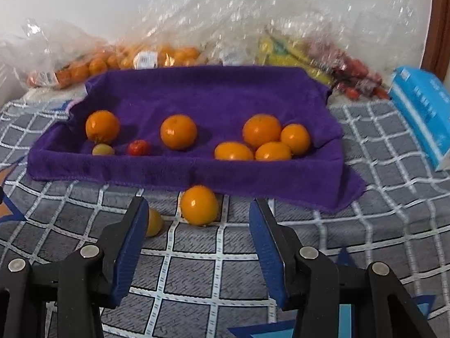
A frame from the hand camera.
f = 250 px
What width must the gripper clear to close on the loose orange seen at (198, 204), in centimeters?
3.5 cm.
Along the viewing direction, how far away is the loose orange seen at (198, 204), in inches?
8.1 in.
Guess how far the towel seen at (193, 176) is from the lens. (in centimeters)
23.2 cm.
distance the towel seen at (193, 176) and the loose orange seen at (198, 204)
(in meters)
0.034 m.
